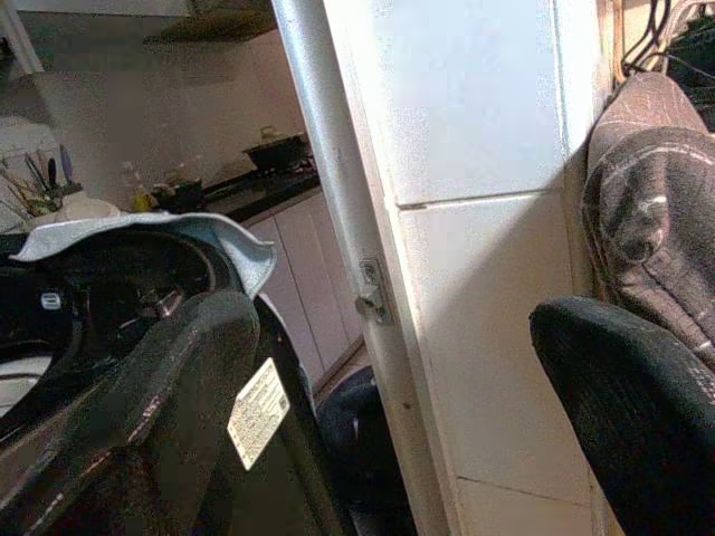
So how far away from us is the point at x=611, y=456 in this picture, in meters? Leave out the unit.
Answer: 0.075
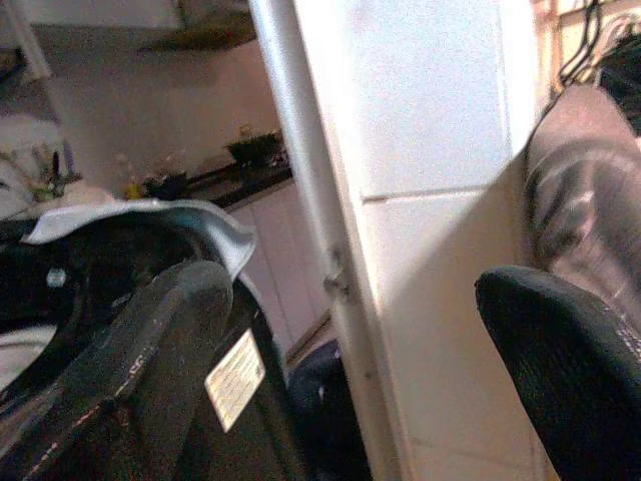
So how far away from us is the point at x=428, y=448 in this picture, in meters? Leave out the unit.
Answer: 0.430
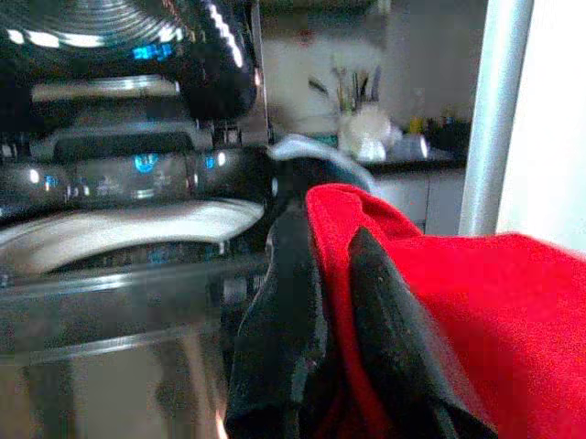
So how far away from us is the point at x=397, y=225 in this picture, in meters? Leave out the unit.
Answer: 0.114
